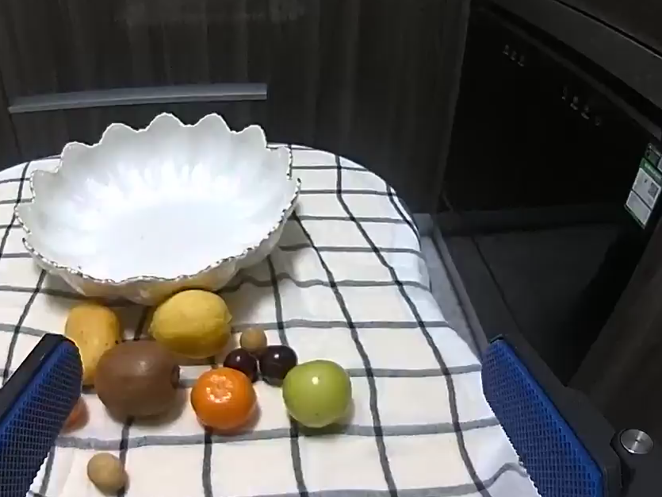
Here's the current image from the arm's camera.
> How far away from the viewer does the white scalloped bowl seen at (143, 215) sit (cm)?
around 52.9cm
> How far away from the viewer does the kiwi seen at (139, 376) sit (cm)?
around 31.1cm
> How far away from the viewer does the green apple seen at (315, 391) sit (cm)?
around 30.8cm
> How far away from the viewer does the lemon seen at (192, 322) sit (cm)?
around 35.4cm
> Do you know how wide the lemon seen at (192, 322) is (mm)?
around 63mm
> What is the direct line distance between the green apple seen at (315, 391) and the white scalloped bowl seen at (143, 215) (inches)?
around 11.9in
